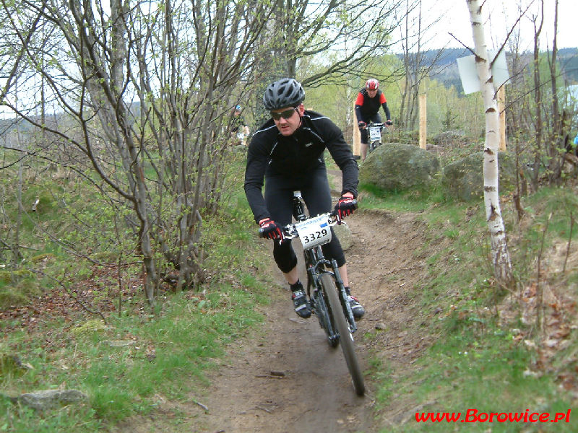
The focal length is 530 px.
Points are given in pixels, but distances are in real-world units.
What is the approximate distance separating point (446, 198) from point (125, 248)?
498 centimetres

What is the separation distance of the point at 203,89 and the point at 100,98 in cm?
119

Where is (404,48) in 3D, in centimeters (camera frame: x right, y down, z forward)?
(414, -600, 1877)

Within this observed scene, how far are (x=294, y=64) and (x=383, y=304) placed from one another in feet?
25.1

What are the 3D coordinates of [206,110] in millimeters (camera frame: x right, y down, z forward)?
(-913, -1179, 5848)

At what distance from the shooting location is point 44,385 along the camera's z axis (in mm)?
3752

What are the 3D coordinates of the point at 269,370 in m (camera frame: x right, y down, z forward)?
(-0.18, 1.41, 4.80)

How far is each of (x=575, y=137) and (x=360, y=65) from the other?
801 cm

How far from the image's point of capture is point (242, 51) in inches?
231

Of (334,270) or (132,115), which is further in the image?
(132,115)

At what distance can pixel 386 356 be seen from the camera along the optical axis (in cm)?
453

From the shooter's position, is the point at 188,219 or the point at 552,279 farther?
the point at 188,219

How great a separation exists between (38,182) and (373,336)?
5926 mm

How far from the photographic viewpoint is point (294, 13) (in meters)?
7.04

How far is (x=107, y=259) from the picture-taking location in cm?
690

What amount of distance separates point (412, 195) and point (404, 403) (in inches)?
275

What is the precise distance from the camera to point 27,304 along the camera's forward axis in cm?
654

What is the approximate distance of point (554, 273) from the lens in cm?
380

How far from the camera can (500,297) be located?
159 inches

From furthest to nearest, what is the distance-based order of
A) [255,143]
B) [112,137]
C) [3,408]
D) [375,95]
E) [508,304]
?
[375,95] > [112,137] > [255,143] > [508,304] > [3,408]

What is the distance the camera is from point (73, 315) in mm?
5832

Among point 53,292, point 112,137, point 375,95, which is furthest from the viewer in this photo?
point 375,95

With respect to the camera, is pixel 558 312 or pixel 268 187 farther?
pixel 268 187
